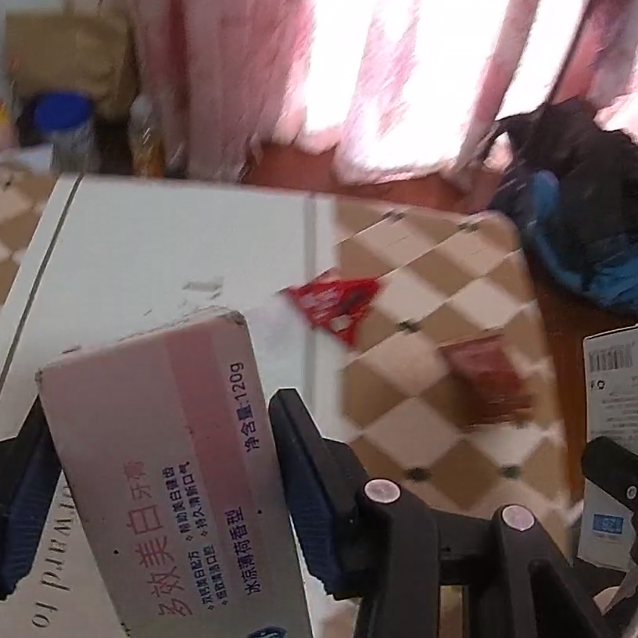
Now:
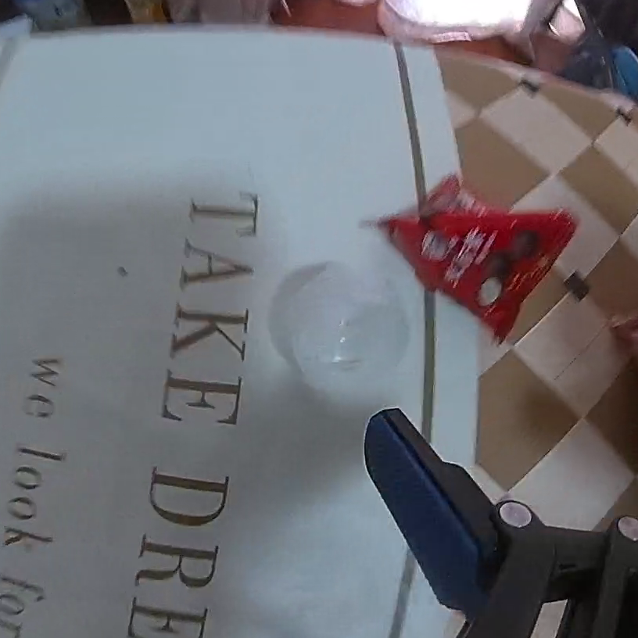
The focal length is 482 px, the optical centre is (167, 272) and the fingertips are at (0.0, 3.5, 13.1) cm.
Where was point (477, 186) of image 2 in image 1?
[346, 273]
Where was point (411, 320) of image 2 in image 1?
[300, 341]
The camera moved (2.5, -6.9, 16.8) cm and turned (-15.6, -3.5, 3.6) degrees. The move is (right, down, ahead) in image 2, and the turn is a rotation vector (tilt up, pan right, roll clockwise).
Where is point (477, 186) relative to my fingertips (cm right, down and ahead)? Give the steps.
Same point in image 1: (346, 273)
Lens distortion: too large to triangulate
Depth ≈ 18.4 cm
Right of the camera ≈ 14.1 cm
Down from the camera ≈ -3.9 cm
From the fingertips = (right, down, depth) − fingertips = (14.1, -3.9, 18.4) − (0.0, 3.5, 13.1) = (14.1, -7.4, 5.3) cm
Between the fingers? no
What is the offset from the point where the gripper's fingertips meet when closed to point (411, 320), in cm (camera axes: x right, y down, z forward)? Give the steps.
Same point in image 1: (300, 341)
Lens distortion: large, but it has little effect on this depth
With the camera's turn undone = (300, 341) rotated by (15.6, 3.5, -3.6) degrees = (333, 199)
Disparity in y = 199 − 320 = -121 px
Pixels from centre = 199 − 272 = -73 px
Depth = (focal length × move down − pixels from centre × move ahead) ÷ disparity = (482 × (-6.9) − (-73) × 16.8) ÷ (-121) = (-3325.8 − (-1226.4)) ÷ (-121) = -2099.4 ÷ (-121) = 17.4 cm
Right of the camera ≈ 9.7 cm
Down from the camera ≈ 1.9 cm
From the fingertips = (right, down, depth) − fingertips = (9.7, 1.9, 17.4) − (0.0, 3.5, 13.1) = (9.7, -1.6, 4.3) cm
Between the fingers? no
